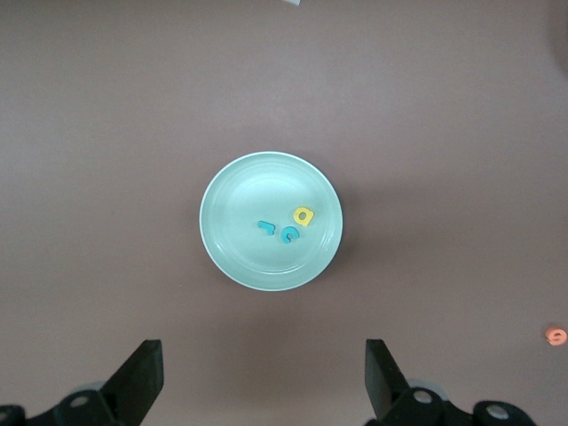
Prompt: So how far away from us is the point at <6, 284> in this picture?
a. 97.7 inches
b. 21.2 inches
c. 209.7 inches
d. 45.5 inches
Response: b.

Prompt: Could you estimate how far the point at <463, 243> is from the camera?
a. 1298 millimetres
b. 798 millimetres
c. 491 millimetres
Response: c.

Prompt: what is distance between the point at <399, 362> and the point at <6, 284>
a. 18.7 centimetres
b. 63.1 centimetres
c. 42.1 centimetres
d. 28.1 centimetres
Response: b.

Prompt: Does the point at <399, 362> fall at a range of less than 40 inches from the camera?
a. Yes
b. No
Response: a.

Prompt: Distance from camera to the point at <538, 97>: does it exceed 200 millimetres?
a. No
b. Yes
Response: b.

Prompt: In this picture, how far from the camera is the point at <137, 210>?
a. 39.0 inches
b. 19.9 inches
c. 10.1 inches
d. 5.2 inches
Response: b.

